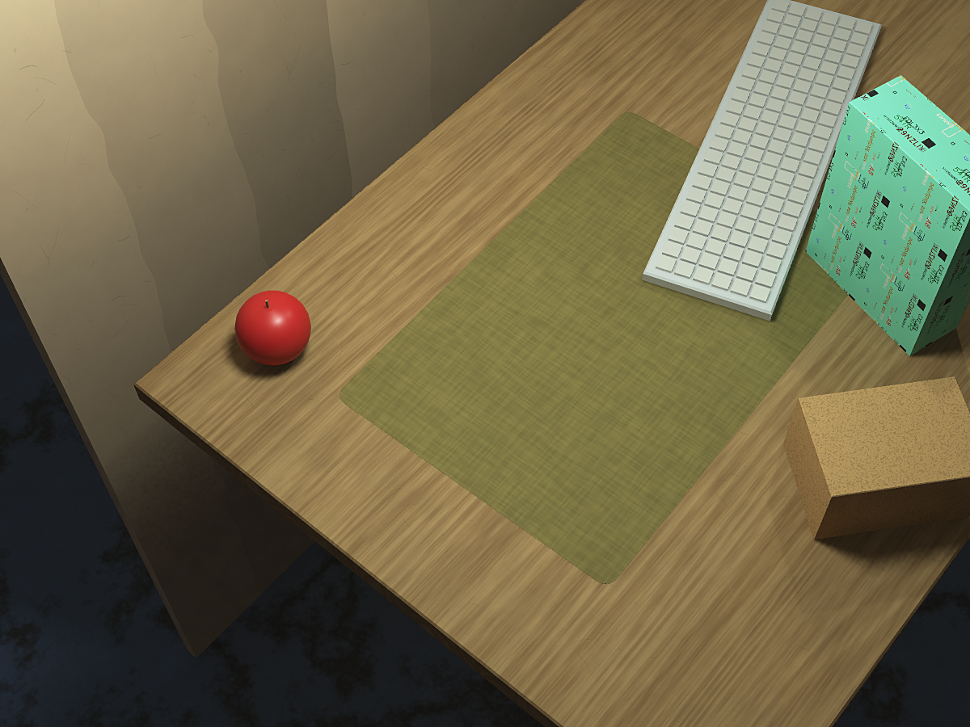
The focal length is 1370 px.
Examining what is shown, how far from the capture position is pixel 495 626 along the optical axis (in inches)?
45.10

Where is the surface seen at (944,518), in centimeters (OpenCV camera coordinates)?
(40.0, 13.5, 119.1)

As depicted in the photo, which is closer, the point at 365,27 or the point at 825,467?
the point at 825,467

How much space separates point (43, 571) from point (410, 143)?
95.3 cm

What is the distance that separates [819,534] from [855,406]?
4.50 inches

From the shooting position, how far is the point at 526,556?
1.182m

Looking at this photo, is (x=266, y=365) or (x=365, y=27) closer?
(x=266, y=365)

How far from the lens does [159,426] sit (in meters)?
1.638

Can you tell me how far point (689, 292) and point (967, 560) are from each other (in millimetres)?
1063

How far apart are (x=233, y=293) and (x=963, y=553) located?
4.087 feet

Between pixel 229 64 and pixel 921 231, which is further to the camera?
pixel 229 64

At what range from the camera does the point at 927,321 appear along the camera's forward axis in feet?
4.103

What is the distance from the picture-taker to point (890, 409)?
116.8 cm

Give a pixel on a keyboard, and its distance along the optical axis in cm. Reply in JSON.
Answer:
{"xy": [764, 159], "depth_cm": 141.2}

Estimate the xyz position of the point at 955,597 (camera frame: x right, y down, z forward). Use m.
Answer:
(0.726, 0.362, 2.116)

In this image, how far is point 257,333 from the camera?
1247 mm

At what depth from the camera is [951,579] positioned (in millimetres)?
2133

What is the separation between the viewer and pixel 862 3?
1567 mm
